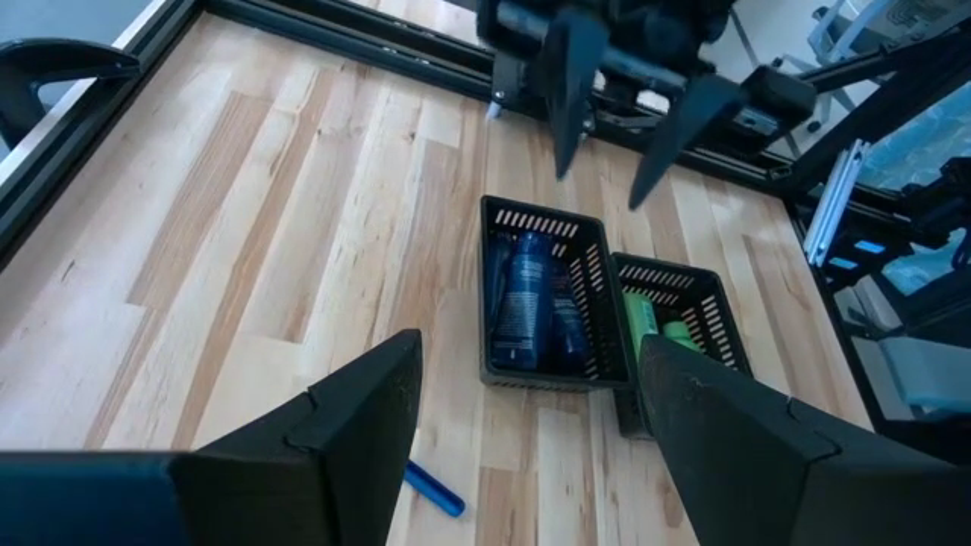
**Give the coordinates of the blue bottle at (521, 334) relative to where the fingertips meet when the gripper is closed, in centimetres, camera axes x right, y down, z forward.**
(1.4, 2.3, 25.1)

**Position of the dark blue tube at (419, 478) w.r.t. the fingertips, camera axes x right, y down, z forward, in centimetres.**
(-5.4, 11.0, 20.4)

